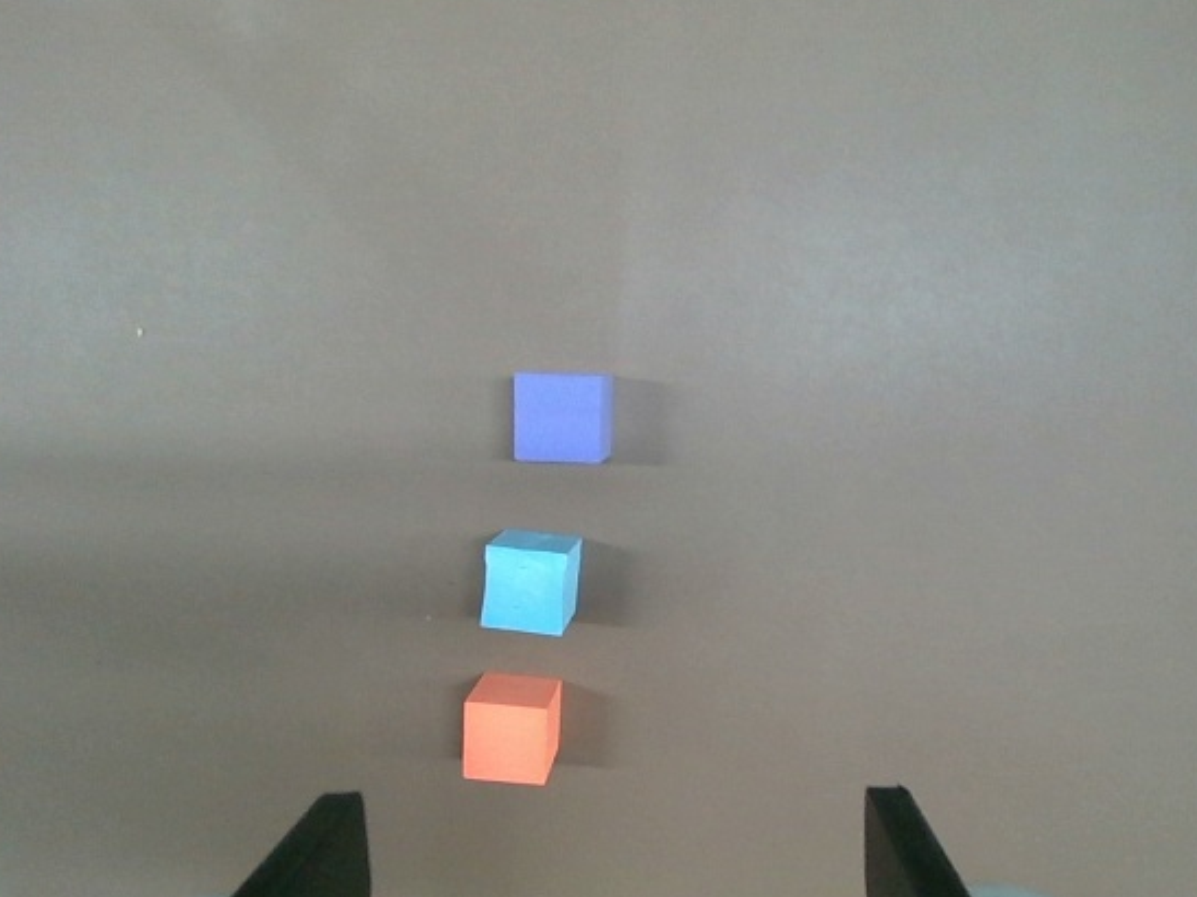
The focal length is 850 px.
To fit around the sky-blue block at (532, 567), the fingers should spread 0.064 m.
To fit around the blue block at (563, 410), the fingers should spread 0.066 m.
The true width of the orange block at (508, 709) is 0.069 m.
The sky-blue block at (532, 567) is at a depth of 0.599 m.
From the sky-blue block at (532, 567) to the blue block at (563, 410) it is 0.114 m.
